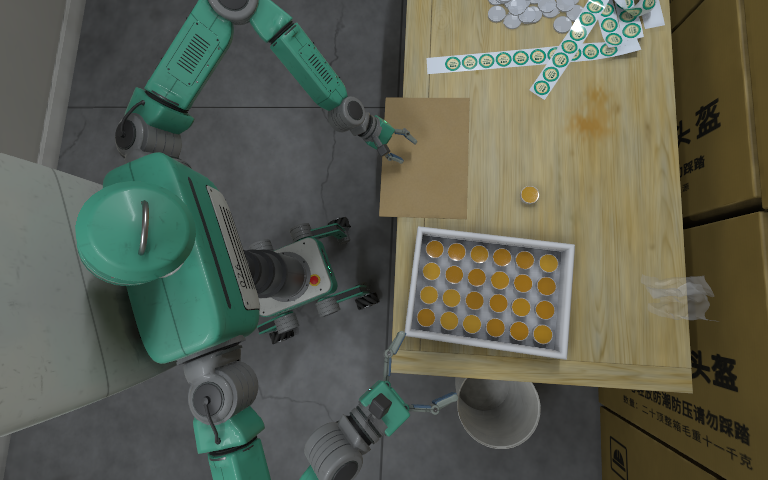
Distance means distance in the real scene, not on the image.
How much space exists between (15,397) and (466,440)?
1643mm

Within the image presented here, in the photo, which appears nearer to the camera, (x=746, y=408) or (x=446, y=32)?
(x=746, y=408)

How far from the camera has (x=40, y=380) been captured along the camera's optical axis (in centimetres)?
54.2

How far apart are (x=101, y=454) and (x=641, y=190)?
2.558 meters

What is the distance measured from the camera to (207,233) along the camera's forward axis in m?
0.757

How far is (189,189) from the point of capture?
2.492 ft

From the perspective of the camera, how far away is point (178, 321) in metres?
0.685

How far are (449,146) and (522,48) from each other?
0.385m

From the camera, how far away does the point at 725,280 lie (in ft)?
3.310

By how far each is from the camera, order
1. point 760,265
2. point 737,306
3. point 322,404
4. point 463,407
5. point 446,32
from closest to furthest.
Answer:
point 760,265 → point 737,306 → point 446,32 → point 463,407 → point 322,404

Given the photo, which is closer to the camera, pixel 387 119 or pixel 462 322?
pixel 462 322

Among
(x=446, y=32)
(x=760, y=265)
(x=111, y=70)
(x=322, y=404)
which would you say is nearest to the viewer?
(x=760, y=265)

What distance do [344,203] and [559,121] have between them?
1.093 metres

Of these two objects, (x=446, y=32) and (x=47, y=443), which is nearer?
(x=446, y=32)

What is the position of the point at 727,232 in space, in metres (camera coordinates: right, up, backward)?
(0.920, 0.020, -1.008)

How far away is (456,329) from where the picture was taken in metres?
1.045

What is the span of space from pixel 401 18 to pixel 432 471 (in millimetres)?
2276

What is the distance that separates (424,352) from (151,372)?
657 millimetres

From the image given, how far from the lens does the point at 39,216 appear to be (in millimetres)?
637

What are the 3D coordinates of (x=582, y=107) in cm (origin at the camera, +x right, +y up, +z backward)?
(58.9, 39.3, -111.7)

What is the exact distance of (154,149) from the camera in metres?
0.817

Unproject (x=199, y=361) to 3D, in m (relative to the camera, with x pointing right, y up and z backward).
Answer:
(-0.350, -0.230, -0.713)

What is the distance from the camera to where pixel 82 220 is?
18.13 inches
